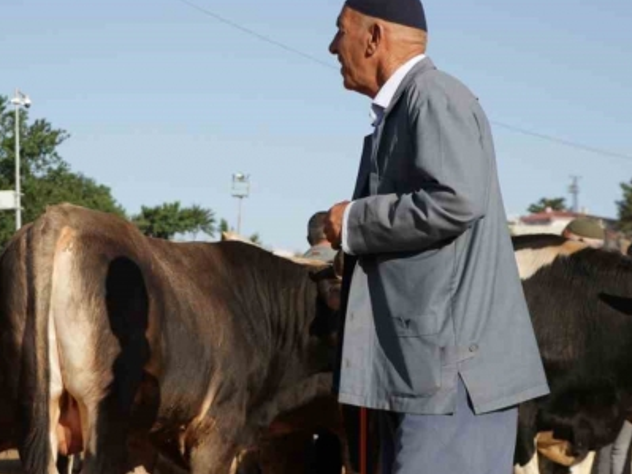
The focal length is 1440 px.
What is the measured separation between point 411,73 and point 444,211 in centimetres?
56

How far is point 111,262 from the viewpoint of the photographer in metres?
7.68

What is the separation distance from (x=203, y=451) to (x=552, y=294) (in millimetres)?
2698

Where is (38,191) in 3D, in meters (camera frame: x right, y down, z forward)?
(-14.91, -2.47, 77.05)

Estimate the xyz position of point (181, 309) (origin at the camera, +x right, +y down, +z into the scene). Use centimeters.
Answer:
(-78, 42, 838)

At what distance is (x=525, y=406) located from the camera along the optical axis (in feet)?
29.8

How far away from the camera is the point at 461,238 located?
4521 mm

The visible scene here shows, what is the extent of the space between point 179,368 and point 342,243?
12.6ft

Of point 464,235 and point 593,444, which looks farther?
point 593,444

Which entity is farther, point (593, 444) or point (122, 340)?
point (593, 444)

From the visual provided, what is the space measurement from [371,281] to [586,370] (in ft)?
17.3

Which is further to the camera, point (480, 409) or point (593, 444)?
point (593, 444)

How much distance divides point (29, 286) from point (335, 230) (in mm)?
3321

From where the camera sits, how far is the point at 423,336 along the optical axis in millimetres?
4424

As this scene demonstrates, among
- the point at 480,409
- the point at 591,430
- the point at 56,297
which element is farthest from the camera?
the point at 591,430

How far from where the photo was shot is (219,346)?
28.7ft

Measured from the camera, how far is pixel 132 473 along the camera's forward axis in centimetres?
900

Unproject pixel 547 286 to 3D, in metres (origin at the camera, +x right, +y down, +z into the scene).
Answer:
(1.56, 0.33, 9.77)

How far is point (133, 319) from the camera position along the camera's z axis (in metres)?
7.69

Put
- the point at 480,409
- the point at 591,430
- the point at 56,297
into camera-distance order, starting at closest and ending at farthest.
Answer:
the point at 480,409 → the point at 56,297 → the point at 591,430

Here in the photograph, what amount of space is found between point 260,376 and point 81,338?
214 cm

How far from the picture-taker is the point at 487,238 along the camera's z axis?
15.0ft

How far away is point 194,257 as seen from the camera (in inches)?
362
